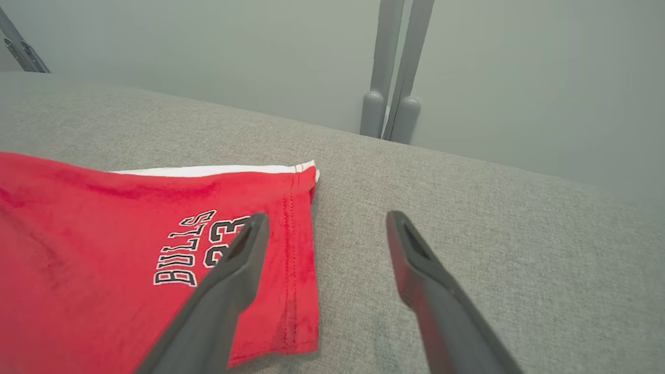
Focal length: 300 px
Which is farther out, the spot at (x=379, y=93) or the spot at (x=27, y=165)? spot at (x=379, y=93)
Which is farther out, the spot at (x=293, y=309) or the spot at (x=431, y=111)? spot at (x=431, y=111)
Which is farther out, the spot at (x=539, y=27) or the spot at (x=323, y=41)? spot at (x=323, y=41)
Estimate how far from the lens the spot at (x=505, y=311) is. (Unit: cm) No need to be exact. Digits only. 19
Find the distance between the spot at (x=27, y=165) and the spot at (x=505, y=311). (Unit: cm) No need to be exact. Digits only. 35
